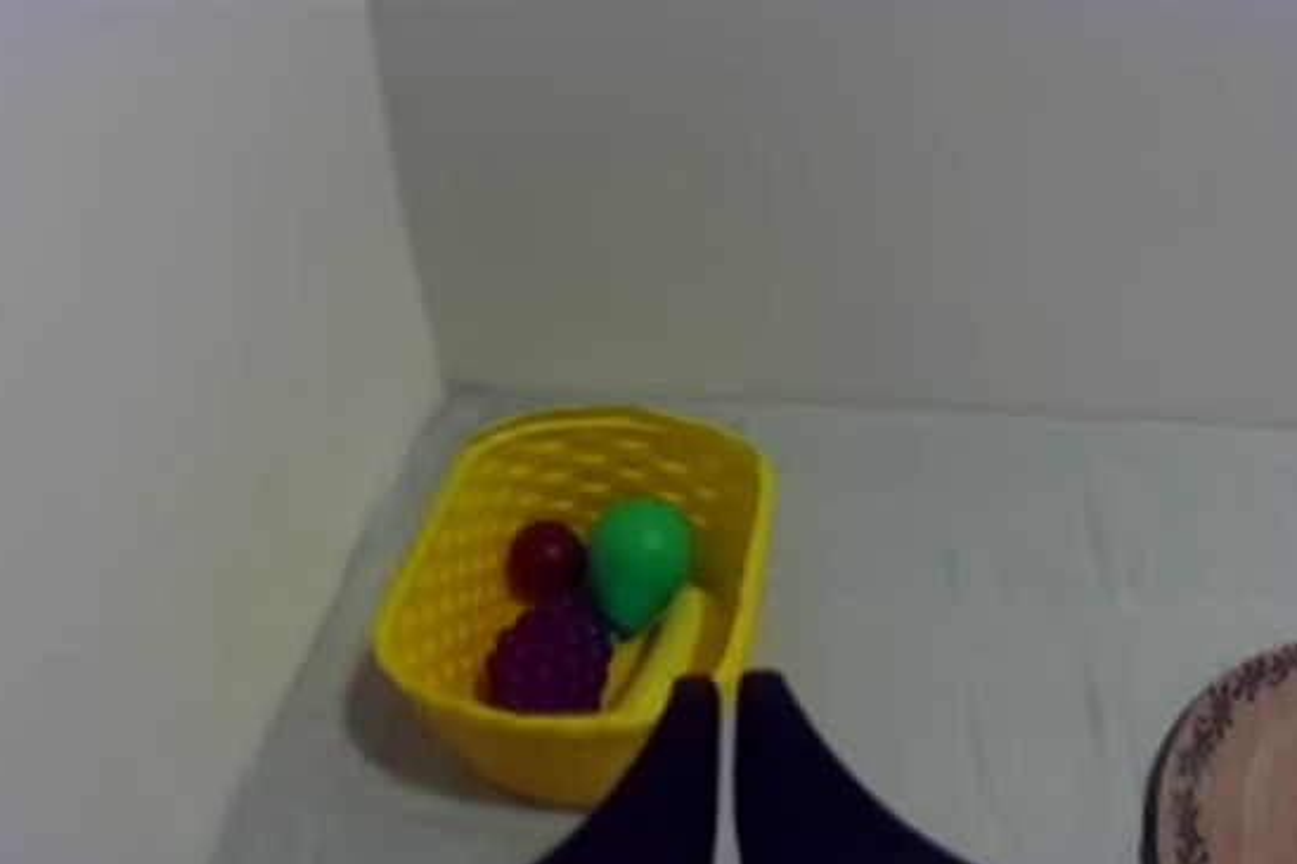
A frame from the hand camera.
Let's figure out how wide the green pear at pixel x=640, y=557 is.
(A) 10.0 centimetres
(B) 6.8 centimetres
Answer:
B
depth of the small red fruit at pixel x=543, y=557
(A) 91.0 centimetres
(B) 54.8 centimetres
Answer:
B
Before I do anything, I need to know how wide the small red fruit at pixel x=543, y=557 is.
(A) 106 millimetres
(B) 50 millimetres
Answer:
B
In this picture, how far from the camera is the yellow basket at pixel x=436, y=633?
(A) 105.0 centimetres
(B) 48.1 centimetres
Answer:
B
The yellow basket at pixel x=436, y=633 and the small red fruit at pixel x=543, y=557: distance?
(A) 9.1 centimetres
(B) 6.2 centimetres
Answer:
A
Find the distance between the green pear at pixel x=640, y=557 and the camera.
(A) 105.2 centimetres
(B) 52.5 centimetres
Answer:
B
